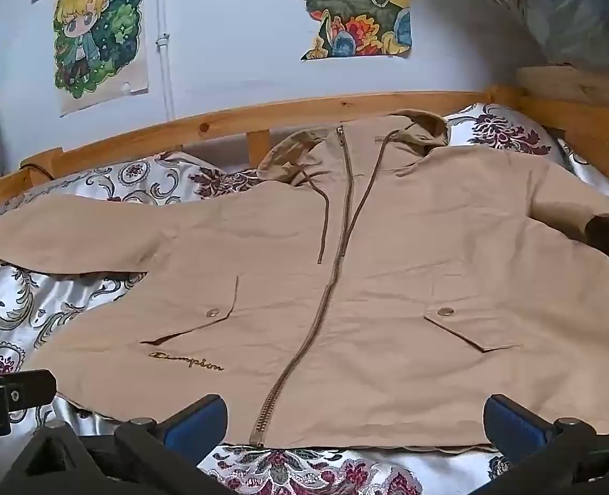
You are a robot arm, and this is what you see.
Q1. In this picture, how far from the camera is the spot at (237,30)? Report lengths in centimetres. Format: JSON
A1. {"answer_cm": 79.1}

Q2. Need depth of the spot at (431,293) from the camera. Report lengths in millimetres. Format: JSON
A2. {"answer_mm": 392}

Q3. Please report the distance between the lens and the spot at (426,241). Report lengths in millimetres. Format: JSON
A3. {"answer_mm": 482}

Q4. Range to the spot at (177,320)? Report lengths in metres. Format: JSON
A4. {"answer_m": 0.420}

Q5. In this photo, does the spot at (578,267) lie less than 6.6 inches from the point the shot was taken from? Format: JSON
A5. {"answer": false}

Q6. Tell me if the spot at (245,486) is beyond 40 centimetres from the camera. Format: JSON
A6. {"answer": false}

